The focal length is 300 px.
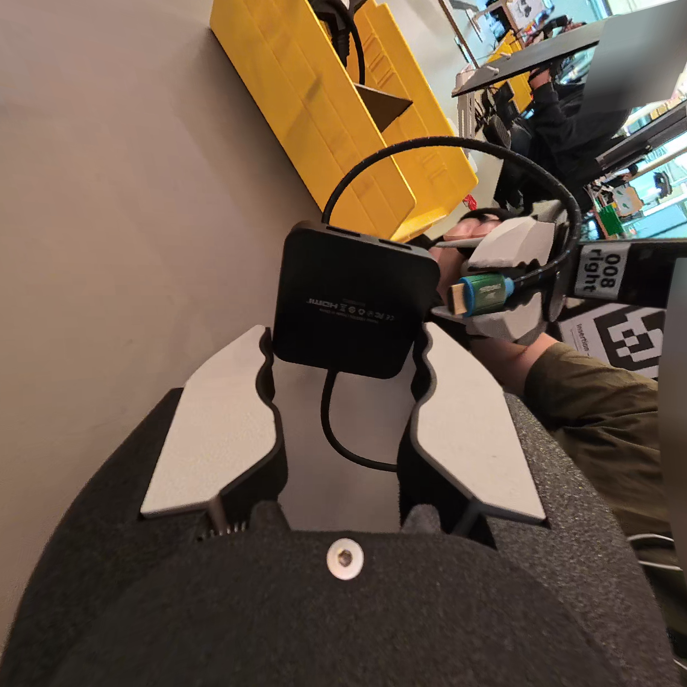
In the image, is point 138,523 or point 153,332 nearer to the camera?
point 138,523

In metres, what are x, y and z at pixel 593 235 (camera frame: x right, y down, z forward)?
(3.256, -1.399, 3.877)

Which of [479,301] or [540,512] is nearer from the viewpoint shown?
[540,512]

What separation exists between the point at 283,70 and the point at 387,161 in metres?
0.14

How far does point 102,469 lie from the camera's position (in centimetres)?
6.7

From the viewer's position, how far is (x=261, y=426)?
3.05 inches

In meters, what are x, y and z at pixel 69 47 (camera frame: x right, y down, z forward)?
(-0.190, -0.205, 0.215)

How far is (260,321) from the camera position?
24.7 cm

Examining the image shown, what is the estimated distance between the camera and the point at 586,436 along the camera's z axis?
0.39 meters

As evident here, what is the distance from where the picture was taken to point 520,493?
0.205 feet

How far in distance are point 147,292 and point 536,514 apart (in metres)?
0.23

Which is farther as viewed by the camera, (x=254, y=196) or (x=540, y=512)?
(x=254, y=196)

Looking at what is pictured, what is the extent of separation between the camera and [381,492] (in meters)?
0.27

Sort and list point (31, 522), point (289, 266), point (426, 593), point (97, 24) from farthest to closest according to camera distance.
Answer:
1. point (97, 24)
2. point (31, 522)
3. point (289, 266)
4. point (426, 593)

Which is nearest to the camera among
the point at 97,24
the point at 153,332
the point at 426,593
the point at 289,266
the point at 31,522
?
the point at 426,593

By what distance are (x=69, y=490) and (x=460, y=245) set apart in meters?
0.25

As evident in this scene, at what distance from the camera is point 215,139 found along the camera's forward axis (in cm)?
27.4

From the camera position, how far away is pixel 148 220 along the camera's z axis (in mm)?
214

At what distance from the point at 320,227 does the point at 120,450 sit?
0.296 ft

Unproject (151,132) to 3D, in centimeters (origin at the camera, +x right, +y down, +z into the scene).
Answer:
(-14.6, -16.1, 23.6)

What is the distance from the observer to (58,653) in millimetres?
43

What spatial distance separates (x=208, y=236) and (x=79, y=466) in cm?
17.1

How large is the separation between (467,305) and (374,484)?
0.19 metres
